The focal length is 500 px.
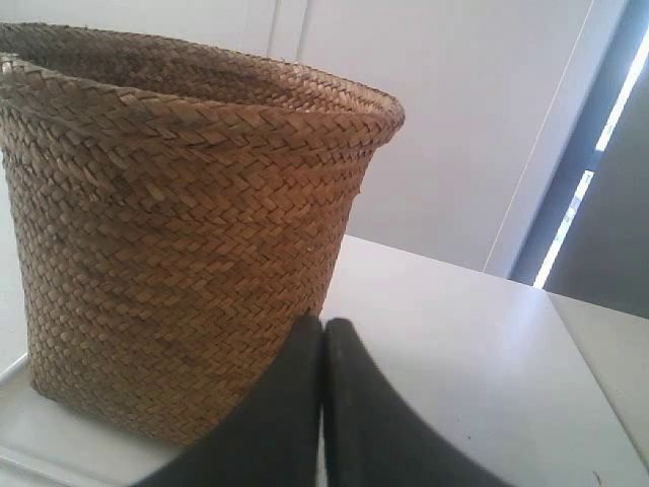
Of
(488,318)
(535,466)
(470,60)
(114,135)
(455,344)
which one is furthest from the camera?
(470,60)

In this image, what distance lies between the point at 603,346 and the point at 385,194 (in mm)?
508

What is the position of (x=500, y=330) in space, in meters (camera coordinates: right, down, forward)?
(0.209, 0.127, 0.594)

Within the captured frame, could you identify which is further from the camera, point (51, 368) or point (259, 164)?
point (51, 368)

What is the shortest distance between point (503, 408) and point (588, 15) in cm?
74.1

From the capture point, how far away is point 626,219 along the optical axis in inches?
36.50

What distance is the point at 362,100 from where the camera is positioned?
37.9 centimetres

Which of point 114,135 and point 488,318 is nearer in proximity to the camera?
point 114,135

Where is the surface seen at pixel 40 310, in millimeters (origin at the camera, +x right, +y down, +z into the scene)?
(-176, 55, 314)

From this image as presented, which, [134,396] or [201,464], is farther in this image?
[134,396]

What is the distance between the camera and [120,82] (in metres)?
0.41

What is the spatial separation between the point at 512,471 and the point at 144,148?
0.36m

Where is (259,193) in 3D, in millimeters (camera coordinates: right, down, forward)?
(-33, -15, 254)

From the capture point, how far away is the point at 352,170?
0.942 ft

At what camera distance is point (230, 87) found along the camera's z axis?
446 mm

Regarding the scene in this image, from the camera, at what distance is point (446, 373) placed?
1.606ft

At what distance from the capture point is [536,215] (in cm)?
100.6

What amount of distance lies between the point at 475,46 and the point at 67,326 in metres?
0.85

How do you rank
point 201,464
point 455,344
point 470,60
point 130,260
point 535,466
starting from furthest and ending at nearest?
point 470,60
point 455,344
point 535,466
point 130,260
point 201,464

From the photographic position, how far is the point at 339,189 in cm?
28.9

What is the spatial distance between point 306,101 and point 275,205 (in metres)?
0.19

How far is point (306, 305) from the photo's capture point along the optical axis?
329 millimetres

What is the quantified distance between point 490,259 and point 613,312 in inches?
13.40
